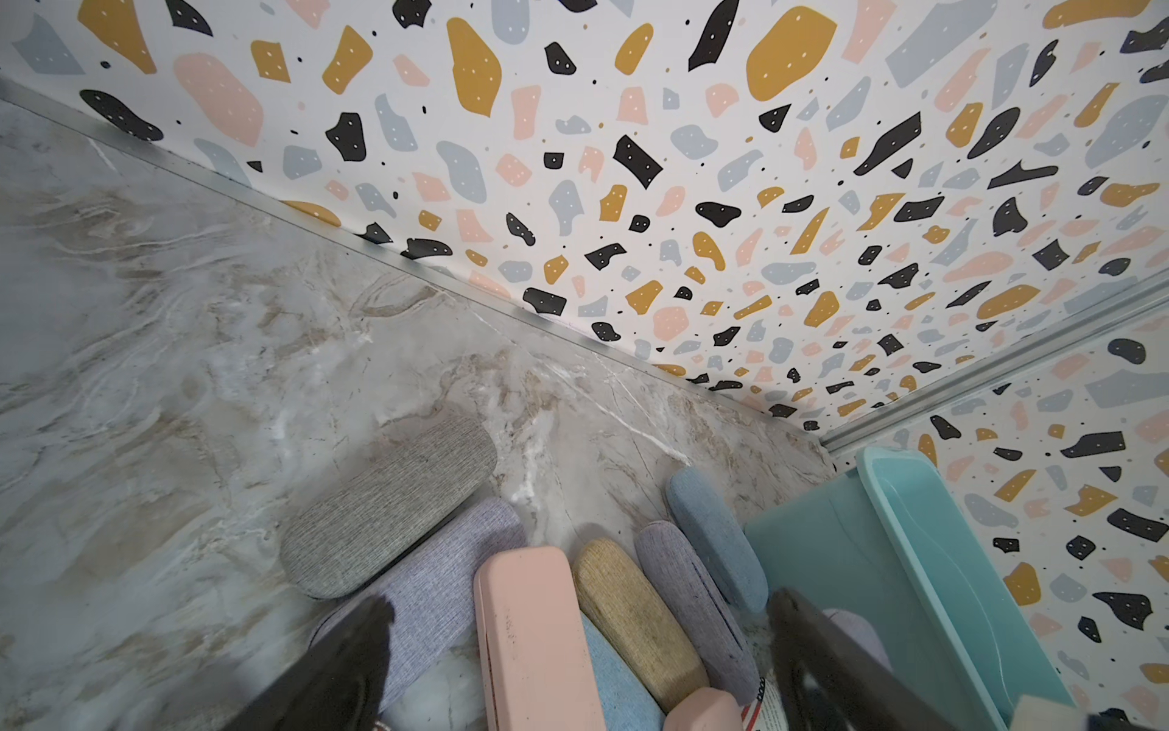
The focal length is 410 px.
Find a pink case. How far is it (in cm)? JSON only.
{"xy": [542, 694], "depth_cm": 25.1}
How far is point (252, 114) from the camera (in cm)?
33.5
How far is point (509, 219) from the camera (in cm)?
42.6
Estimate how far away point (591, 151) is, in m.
0.376
